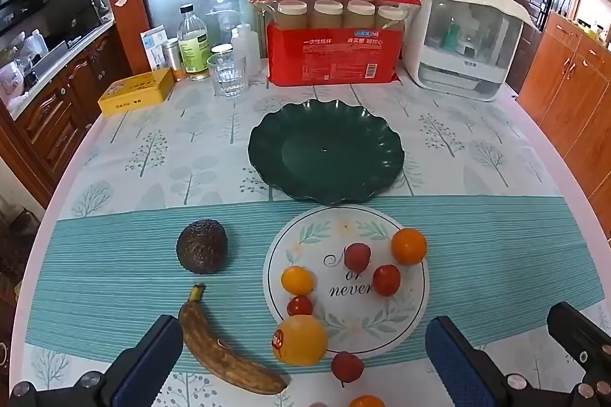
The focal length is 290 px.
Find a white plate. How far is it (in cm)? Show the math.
Pixel: (344, 280)
Edge pixels: (274, 237), (421, 318)
Size in pixels = sqrt((421 - 274)^2 + (318 - 237)^2) = 168 px
Physical size ≈ 20.9 cm
Depth = focal length * physical size / size in pixels = 290 * 20.9 / 168 = 36.1 cm
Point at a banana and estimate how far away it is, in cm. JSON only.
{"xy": [225, 353], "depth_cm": 26.6}
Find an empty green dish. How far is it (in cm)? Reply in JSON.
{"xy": [326, 152], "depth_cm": 44.6}
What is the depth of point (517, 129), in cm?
52.3
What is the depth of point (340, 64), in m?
0.528
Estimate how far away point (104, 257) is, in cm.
35.6
